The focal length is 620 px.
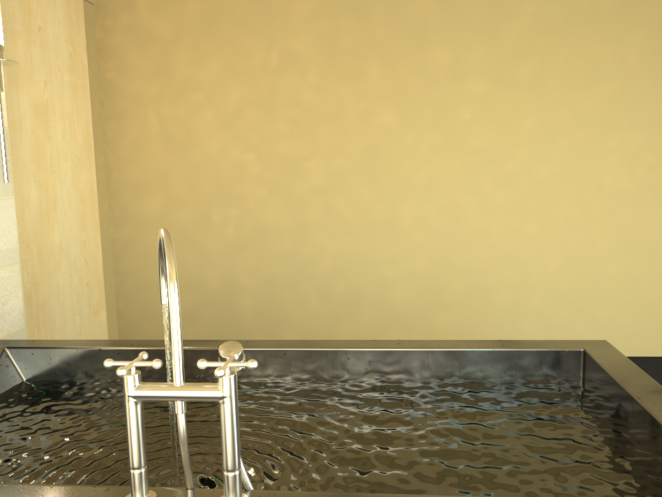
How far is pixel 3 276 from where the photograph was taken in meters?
2.75

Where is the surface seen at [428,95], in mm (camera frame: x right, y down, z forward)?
(653, -1019, 4136)

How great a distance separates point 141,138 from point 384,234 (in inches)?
73.0

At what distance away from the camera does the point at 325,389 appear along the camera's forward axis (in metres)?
1.90

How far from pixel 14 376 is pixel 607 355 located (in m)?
1.87

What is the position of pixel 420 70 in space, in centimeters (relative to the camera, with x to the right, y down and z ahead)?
(59, -118, 412)

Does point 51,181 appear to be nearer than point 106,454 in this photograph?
No

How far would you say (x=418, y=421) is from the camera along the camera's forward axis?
64.7 inches

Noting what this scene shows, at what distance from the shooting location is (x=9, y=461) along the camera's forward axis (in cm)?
148

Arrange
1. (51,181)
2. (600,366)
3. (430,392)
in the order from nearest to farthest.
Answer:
(600,366) → (430,392) → (51,181)

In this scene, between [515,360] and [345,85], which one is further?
[345,85]

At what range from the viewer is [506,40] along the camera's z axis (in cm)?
404

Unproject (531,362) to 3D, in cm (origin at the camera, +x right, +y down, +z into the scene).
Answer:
(61, 35, 189)

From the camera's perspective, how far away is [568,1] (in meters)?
3.97

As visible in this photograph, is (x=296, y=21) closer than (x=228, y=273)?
Yes

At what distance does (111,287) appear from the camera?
4489mm

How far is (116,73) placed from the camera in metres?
4.35

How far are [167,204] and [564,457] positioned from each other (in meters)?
3.55

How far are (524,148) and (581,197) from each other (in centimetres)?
50

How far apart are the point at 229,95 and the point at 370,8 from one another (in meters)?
1.12

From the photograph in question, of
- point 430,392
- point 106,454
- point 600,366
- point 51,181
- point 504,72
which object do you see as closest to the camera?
point 106,454

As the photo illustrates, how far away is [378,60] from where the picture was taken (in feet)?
13.6

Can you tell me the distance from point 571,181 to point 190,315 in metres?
2.81
